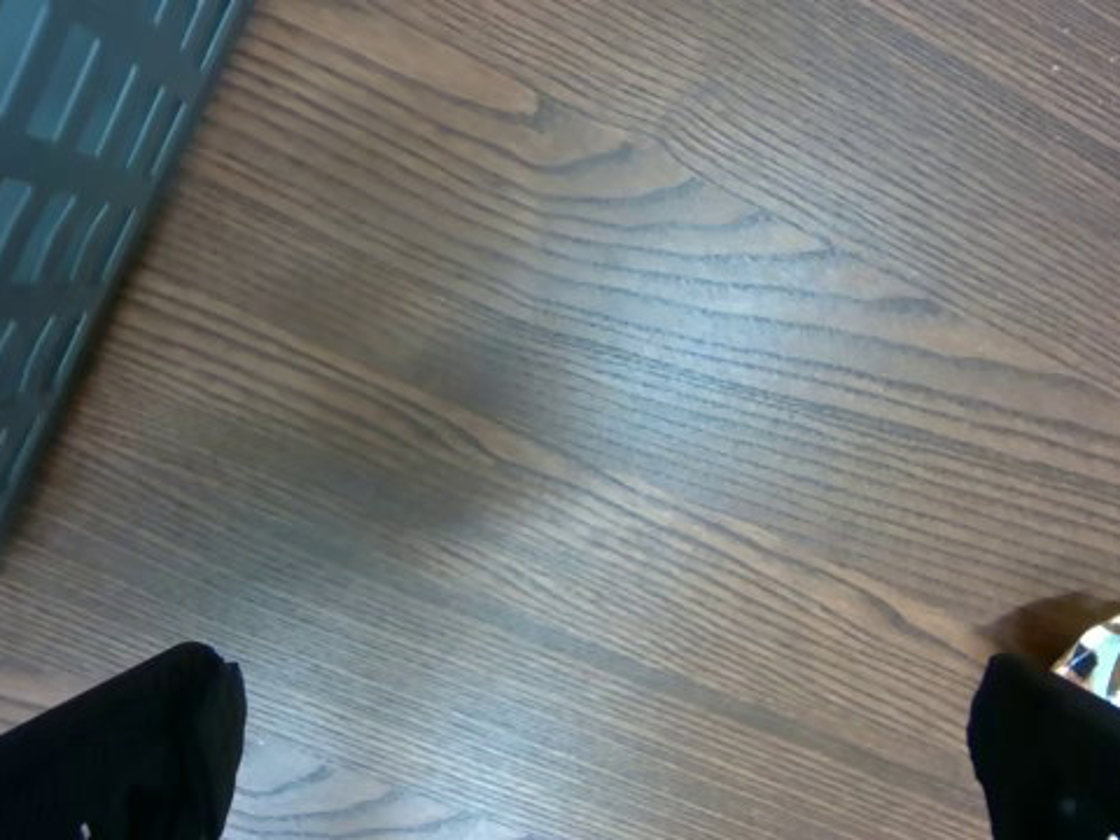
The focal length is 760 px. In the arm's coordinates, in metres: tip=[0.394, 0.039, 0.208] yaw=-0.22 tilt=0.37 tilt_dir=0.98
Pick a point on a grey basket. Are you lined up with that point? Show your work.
Grey basket: at (26, 101)
Going straight down, the gripper lands at: (516, 443)
Error right in the image ≈ -0.107 m
Error up in the image ≈ 0.092 m
Image right, in the arm's axes = (cos(yaw), sin(yaw)) = (cos(-0.22), sin(-0.22)) = (0.976, -0.218)
Image up, in the arm's axes = (-sin(yaw), cos(yaw)) = (0.218, 0.976)
Move = error right × image right + error up × image up = -0.107 × (0.976, -0.218) + 0.092 × (0.218, 0.976) = (-0.084, 0.113) m
Target = tip + move = (0.394, 0.039) + (-0.084, 0.113) = (0.310, 0.152) m
Distance to move = √((-0.084)² + 0.113²) = 0.141 m
Lined up (within 0.02 m)? 0.141 ≥ 0.02, so no
